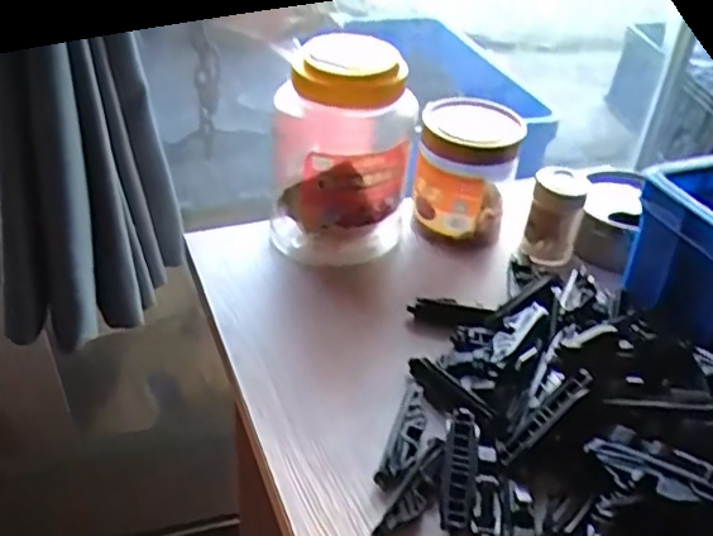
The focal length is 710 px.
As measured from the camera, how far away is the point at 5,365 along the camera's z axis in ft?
3.385

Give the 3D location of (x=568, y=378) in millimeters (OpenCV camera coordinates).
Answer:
(132, 69, 445)

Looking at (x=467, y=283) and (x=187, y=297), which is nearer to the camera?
(x=467, y=283)

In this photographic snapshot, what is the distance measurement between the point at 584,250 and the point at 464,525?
0.333m

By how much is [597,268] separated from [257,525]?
0.724m

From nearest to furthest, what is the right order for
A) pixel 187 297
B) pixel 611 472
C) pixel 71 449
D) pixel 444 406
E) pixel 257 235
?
pixel 611 472
pixel 444 406
pixel 257 235
pixel 187 297
pixel 71 449

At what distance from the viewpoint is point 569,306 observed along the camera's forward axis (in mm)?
512

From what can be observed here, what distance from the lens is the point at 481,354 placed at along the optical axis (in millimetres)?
496

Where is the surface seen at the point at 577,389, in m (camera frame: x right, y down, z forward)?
(0.134, 0.074, 0.433)

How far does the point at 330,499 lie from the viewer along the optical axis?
0.425 meters

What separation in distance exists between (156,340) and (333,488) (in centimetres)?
88.2

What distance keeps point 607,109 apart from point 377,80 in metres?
2.431

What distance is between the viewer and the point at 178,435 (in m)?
1.349

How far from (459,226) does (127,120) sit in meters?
0.399

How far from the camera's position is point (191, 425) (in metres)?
1.324

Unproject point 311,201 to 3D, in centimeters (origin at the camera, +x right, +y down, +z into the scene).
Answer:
(-3.6, -5.4, 57.7)

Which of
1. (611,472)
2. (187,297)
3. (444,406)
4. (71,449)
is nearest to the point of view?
(611,472)

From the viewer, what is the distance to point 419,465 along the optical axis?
42.6 centimetres

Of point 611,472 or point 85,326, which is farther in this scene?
point 85,326

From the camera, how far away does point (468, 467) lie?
424 millimetres

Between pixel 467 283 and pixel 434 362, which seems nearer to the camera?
pixel 434 362

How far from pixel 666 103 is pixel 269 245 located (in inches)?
24.14

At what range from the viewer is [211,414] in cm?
128.9
